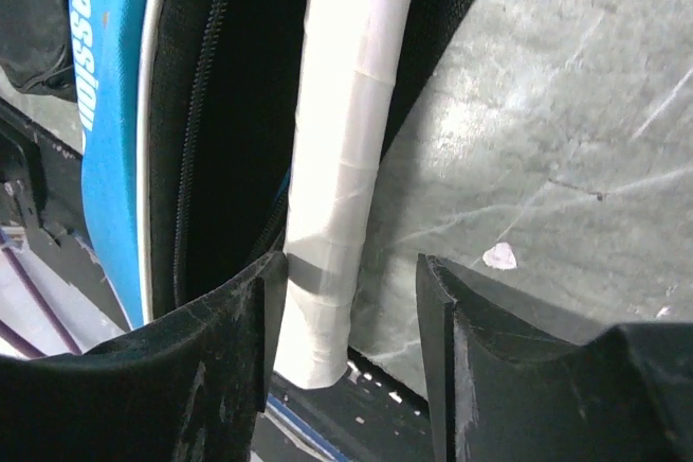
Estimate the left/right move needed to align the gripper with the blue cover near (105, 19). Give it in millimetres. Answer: left: 80 millimetres
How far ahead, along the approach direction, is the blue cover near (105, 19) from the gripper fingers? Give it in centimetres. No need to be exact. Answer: 6 centimetres
